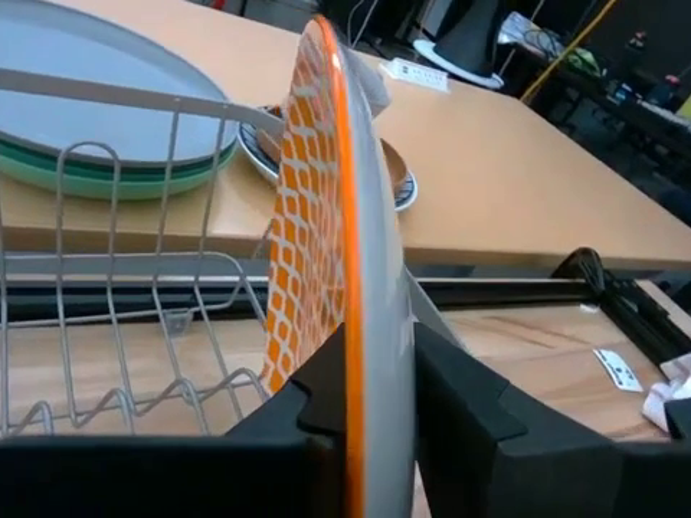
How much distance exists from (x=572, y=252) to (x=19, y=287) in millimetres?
662

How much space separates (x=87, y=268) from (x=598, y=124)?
2.524 metres

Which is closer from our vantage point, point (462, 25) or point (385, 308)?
point (385, 308)

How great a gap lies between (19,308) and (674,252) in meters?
1.009

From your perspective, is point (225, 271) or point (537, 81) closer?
point (225, 271)

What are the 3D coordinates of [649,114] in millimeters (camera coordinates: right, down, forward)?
(1128, -537, 1762)

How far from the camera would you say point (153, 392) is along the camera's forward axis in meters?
0.267

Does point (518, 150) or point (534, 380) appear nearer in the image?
point (534, 380)

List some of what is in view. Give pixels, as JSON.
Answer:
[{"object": "orange-red patterned plate", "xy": [303, 229]}]

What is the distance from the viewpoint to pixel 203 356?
300 mm

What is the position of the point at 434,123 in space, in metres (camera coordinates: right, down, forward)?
(0.170, -0.263, 0.911)

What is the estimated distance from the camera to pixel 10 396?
23.4 cm

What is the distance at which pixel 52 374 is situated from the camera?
0.821 ft

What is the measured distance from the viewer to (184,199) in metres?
0.414

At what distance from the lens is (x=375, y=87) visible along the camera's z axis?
20.91 inches

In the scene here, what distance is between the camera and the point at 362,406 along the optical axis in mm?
64

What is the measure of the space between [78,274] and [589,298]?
0.540 meters

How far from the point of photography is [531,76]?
2.289m
